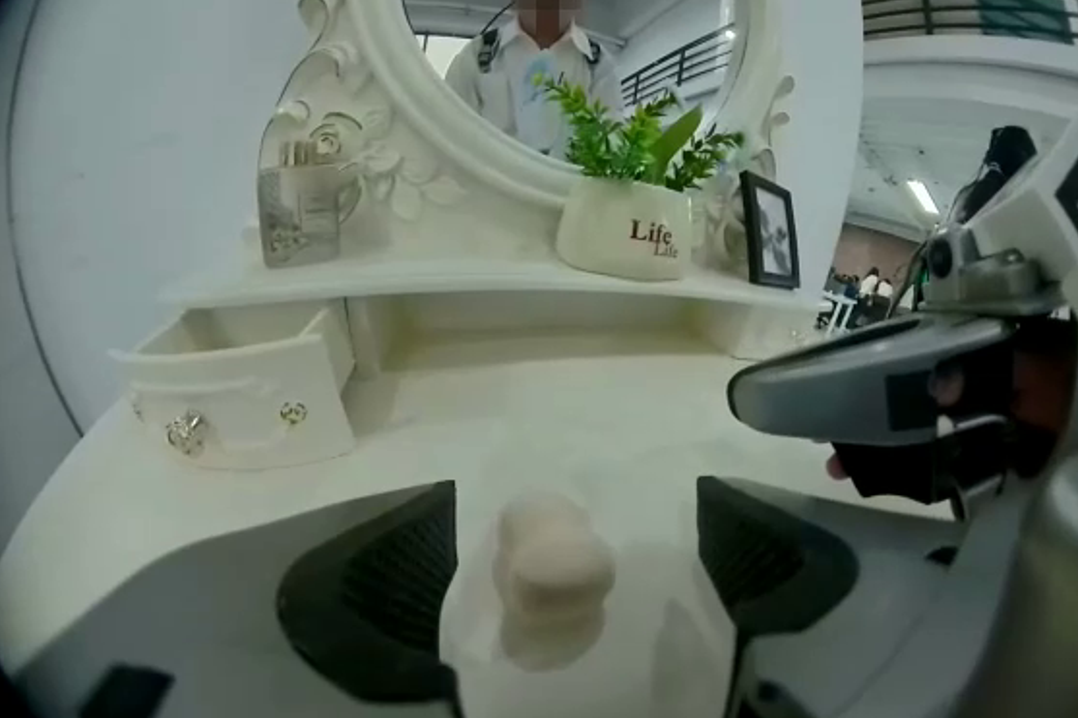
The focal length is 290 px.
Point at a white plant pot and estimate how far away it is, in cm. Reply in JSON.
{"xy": [616, 227], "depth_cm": 21.9}
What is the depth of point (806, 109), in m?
0.365
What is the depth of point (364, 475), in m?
0.133
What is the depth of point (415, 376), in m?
0.225
